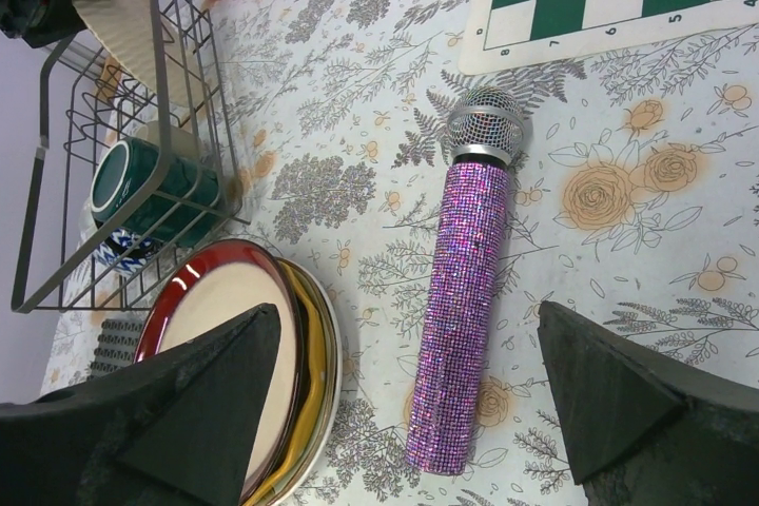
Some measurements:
- Suppose the cup at 128,163 is to be moved into the purple glitter cylinder at 475,194's column of the photo. Is the needed shift toward the right?
= yes
- Which appears later when sweeping across the photo from right to left, the cup at 128,163 or the purple glitter cylinder at 475,194?
= the cup
- Dragging the red-rimmed cream plate at 230,278 to the left in the image: toward the centre or away from the centre?
= away from the centre
